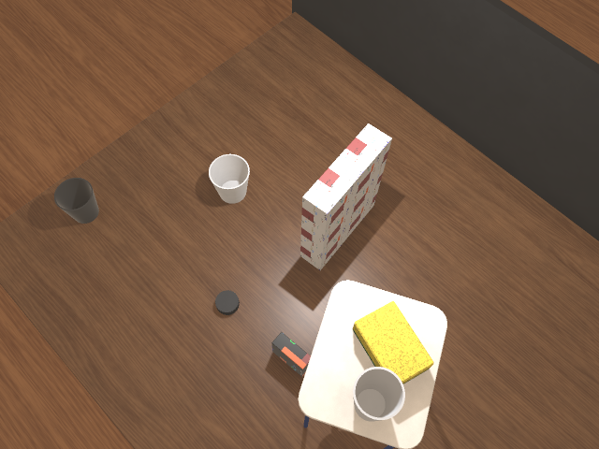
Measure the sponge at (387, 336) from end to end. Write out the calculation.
Actual size: about 11.0 cm
Opposite edges: (371, 312), (413, 377)
Size in pixels = sqrt((413 - 371)^2 + (377 - 312)^2) = 77 px
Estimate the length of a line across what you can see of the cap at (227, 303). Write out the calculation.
Actual size: about 4.9 cm
Opposite edges: (222, 291), (232, 312)
Size in pixels = sqrt((232 - 222)^2 + (312 - 291)^2) = 23 px
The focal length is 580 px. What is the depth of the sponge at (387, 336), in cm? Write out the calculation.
Depth = focal length * actual size / size in pixels = 580 * 11.0 / 77 = 82.9 cm
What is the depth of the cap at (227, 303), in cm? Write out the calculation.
Depth = focal length * actual size / size in pixels = 580 * 4.9 / 23 = 123.6 cm
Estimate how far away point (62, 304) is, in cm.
119.7
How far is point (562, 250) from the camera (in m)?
1.266
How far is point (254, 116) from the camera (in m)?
1.413
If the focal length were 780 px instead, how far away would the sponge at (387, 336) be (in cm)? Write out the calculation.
Depth = focal length * actual size / size in pixels = 780 * 11.0 / 77 = 111.4 cm
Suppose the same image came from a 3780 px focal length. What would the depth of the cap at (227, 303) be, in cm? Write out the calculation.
Depth = focal length * actual size / size in pixels = 3780 * 4.9 / 23 = 805.3 cm
